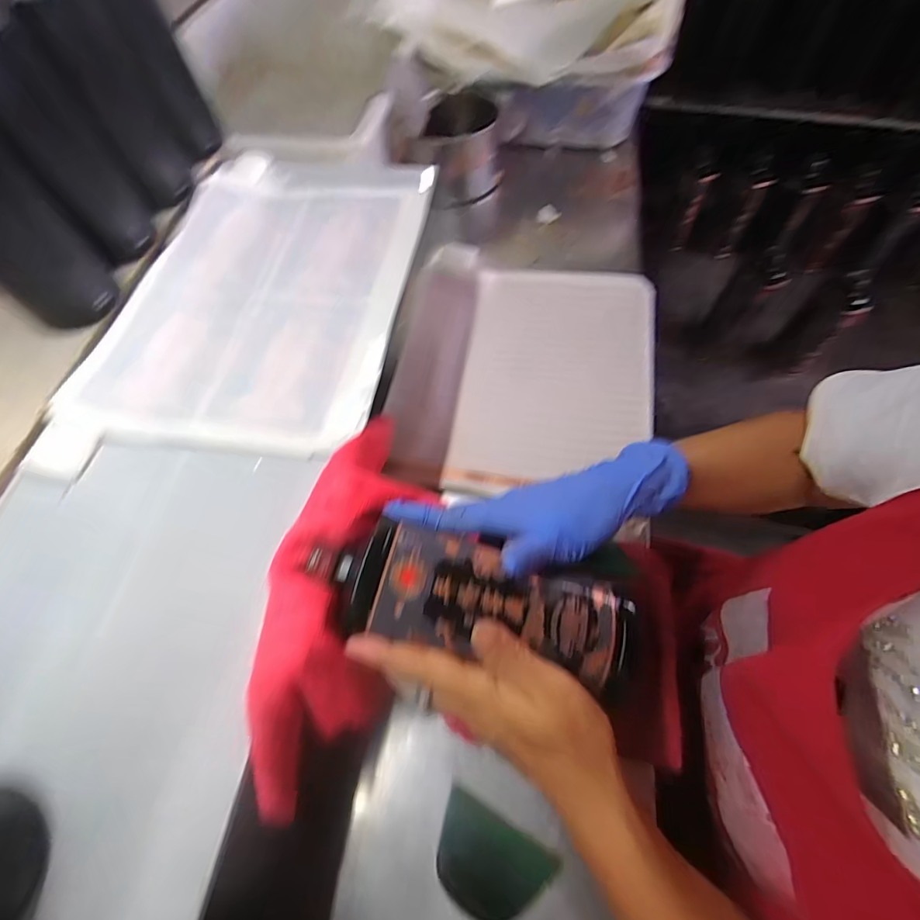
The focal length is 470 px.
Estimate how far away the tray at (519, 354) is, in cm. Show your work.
Edges: (383, 406), (653, 406)
Actual span ≈ 33.2 cm
Apparent span = 653 - 383 = 270 px
Depth = focal length × actual span / apparent span = 470 × 33.2 / 270 = 57.8 cm
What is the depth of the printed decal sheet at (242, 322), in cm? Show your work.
Edges: (50, 417), (434, 169)
Actual span ≈ 42.2 cm
Apparent span = √((434 - 50)² + (417 - 169)²) = 457 px
Depth = focal length × actual span / apparent span = 470 × 42.2 / 457 = 43.4 cm
